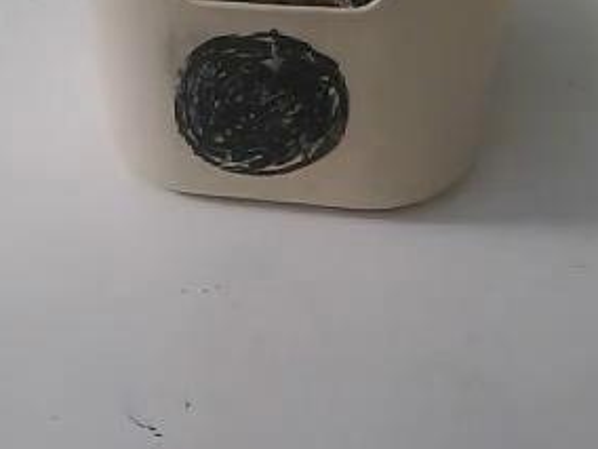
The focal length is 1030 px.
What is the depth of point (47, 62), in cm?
54.1
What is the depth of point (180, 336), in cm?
36.9
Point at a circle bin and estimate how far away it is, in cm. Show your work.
Location: (346, 108)
Edge pixels: (91, 8), (506, 8)
Span in the image = 506 - 91 = 415 px
Real span ≈ 15.1 cm
Distance = focal length * real span / span in the image = 1030 * 15.1 / 415 = 37.5 cm
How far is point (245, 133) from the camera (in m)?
0.402
